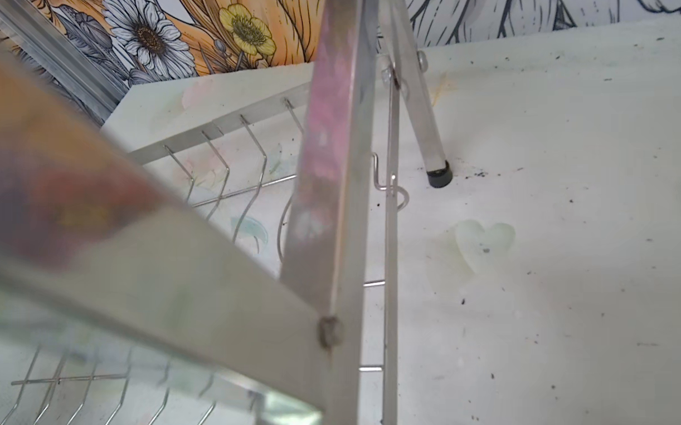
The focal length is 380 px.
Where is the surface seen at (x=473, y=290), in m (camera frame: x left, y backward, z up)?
(-0.074, -0.205, -0.042)

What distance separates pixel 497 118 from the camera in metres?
0.265

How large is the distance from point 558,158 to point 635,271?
7.6cm

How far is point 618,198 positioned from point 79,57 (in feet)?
2.323

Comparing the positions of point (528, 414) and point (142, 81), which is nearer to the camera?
point (528, 414)

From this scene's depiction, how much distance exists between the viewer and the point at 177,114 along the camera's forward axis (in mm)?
491

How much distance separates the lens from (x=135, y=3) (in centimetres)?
46.5

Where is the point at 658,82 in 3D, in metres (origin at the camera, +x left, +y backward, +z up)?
(-0.187, -0.229, 0.070)

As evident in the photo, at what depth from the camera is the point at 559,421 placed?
157mm

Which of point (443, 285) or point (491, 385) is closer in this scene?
point (491, 385)

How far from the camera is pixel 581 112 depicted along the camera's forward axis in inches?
9.42

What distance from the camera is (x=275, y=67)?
44.1 centimetres

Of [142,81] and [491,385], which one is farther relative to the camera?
[142,81]

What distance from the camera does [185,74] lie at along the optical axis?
539mm

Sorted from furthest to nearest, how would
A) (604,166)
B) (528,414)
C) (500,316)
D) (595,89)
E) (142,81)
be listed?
(142,81), (595,89), (604,166), (500,316), (528,414)

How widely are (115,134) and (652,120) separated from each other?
1.964ft

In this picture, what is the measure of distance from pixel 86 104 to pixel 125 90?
6.3cm

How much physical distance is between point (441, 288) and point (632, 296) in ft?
0.291

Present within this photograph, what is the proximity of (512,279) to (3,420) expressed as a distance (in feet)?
1.436

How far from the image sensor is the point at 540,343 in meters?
0.177

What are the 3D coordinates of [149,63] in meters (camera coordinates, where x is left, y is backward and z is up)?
(0.270, -0.552, 0.193)

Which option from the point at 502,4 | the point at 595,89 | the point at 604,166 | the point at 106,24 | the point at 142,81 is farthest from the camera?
the point at 142,81

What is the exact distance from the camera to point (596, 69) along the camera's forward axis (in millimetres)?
252
